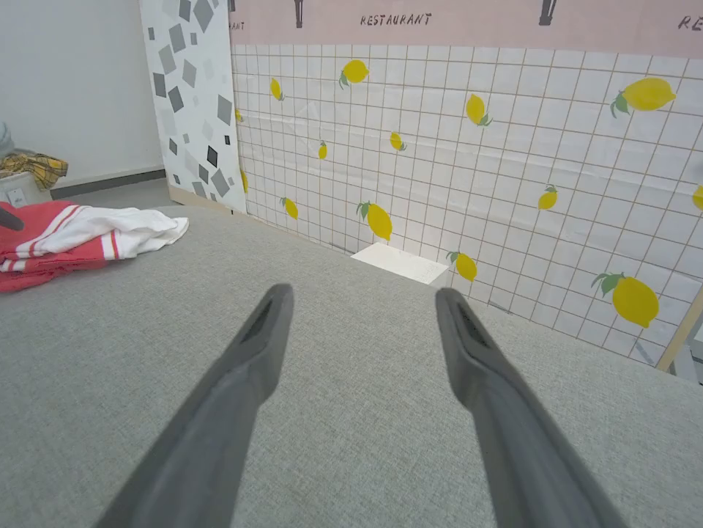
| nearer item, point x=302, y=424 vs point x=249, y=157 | Point x=302, y=424 |
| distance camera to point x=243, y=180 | 129.2 centimeters |
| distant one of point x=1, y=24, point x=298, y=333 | Point x=1, y=24 |
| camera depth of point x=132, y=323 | 28.6 centimeters |
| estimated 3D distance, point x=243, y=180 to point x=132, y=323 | 108.4 centimeters |
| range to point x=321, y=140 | 101.4 centimeters |
